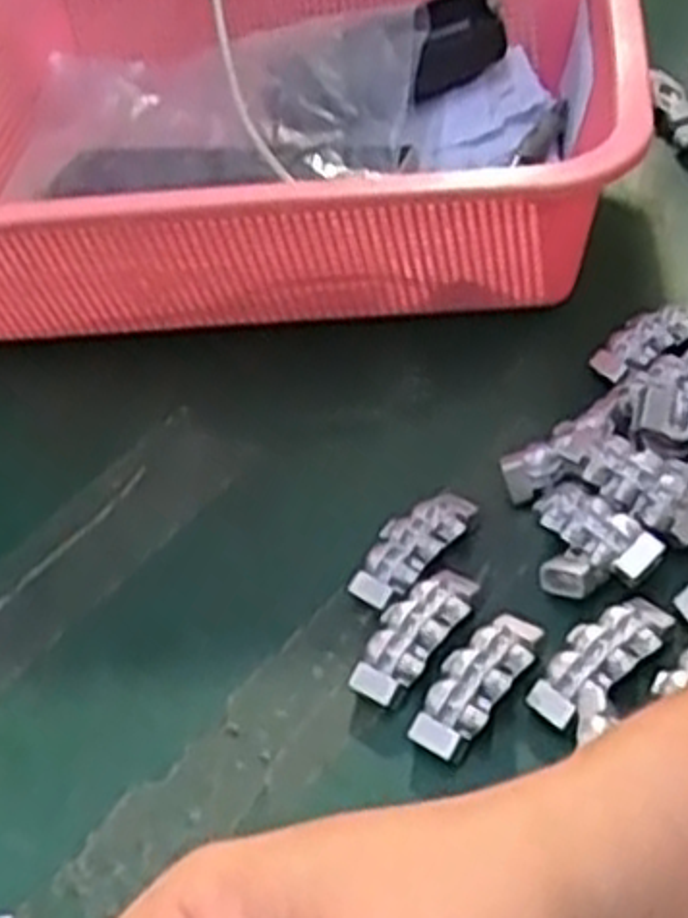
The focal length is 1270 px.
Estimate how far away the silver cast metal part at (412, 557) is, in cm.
39.6
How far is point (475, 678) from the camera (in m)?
0.350
